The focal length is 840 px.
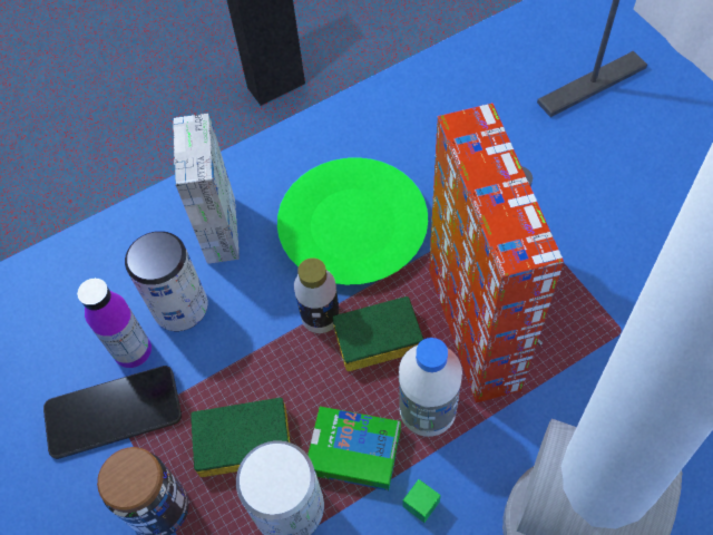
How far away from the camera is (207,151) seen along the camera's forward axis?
90.1 centimetres

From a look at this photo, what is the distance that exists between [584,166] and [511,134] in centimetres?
10.3

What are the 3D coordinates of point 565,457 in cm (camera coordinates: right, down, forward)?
(17.0, 15.5, 68.4)

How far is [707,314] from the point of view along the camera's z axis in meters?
0.440

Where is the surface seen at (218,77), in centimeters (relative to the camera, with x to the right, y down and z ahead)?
(-39.9, -55.1, 243.6)

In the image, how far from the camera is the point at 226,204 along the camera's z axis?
3.193 feet

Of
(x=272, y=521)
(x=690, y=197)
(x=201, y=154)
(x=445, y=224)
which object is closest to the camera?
(x=690, y=197)

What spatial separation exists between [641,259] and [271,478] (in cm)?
51.6

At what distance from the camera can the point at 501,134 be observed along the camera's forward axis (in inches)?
29.31

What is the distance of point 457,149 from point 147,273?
1.169 ft

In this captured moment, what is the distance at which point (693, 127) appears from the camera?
1.093 metres

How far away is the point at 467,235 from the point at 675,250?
322 millimetres

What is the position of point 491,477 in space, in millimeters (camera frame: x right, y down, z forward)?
(142, 220, 879)

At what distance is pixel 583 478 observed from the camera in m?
0.649

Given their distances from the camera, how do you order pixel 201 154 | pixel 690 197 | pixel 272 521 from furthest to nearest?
pixel 201 154 > pixel 272 521 > pixel 690 197

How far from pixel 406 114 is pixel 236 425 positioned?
0.481 metres

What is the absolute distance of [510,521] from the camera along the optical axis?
82.2cm

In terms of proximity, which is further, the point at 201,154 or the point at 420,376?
the point at 201,154

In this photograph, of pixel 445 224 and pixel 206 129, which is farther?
pixel 206 129

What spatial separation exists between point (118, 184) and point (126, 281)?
4.320 feet

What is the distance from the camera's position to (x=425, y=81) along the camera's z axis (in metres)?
1.154

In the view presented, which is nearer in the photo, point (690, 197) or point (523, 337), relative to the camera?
point (690, 197)

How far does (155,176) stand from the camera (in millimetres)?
2269
